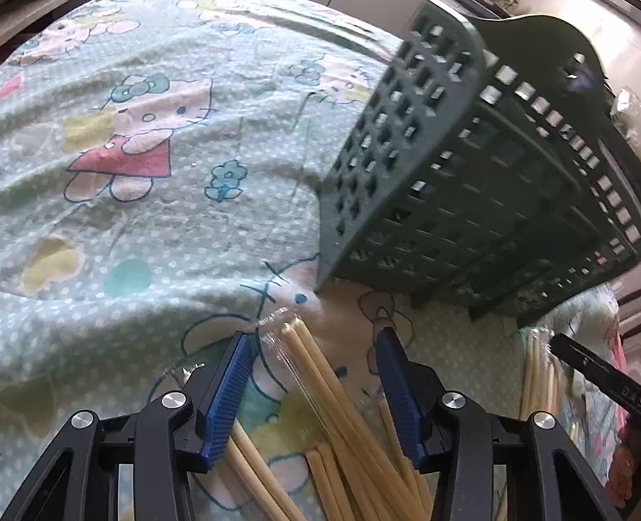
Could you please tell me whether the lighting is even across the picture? No, the lighting is uneven, with bright patches and soft shadows across the cloth.
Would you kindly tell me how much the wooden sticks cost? The photo can't tell me that.
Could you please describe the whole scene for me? A dark, perforated plastic basket lies tipped over on a pale blue-green cloth printed with cartoon cats and flowers. Several light wooden sticks, some in clear wrappers, lie in front of it. Black gripper jaws with blue pads reach in from the bottom, and part of another black gripper and a hand show at the right edge.
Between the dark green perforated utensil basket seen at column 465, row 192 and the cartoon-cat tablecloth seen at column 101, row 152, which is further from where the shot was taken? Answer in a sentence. Of the cartoon-cat tablecloth seen at column 101, row 152 and the dark green perforated utensil basket seen at column 465, row 192, the one with the larger depth is the cartoon-cat tablecloth.
